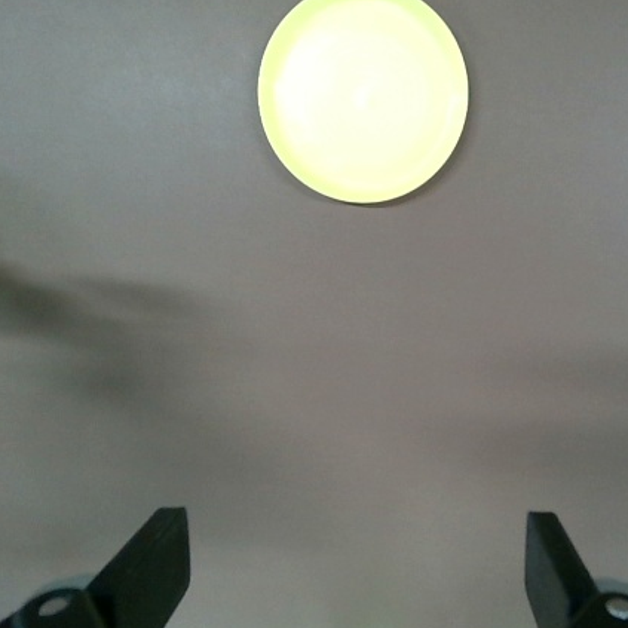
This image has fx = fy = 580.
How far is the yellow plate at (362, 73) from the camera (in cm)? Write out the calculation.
Real span ~ 18.4 cm
Edges: (259, 92), (466, 92)
Span in the image = 466 - 259 = 207 px
Distance from the camera = focal length * real span / span in the image = 580 * 18.4 / 207 = 51.6 cm
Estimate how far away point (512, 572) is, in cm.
61.6
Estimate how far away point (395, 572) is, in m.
0.621
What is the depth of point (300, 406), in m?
0.584
